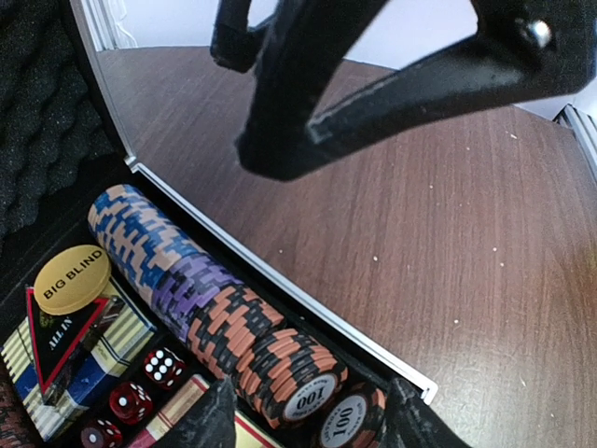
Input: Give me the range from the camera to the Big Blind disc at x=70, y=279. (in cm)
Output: 12.6 centimeters or so.
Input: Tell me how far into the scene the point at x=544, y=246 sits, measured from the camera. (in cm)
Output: Estimated at 18.6 centimeters.
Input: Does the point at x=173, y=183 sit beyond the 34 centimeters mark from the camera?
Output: No
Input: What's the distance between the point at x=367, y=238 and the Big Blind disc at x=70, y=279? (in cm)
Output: Estimated: 16.8 centimeters.
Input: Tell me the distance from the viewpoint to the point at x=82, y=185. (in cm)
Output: Around 15.2 centimeters.
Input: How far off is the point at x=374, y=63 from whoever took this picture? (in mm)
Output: The point at x=374, y=63 sits about 318 millimeters away.
